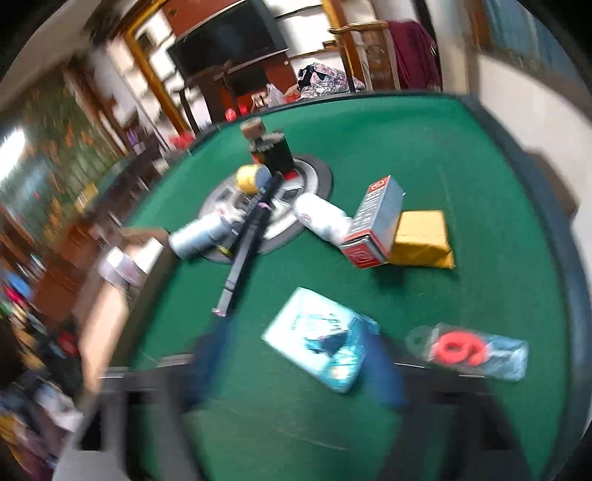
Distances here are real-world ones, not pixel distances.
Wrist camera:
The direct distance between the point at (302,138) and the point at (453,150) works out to 27.6 cm.
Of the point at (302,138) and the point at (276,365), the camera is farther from the point at (302,138).
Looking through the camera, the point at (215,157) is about 49.8 cm away.
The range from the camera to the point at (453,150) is 25.4 cm.
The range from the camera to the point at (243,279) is 24.2 cm.
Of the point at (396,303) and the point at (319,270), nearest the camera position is the point at (396,303).
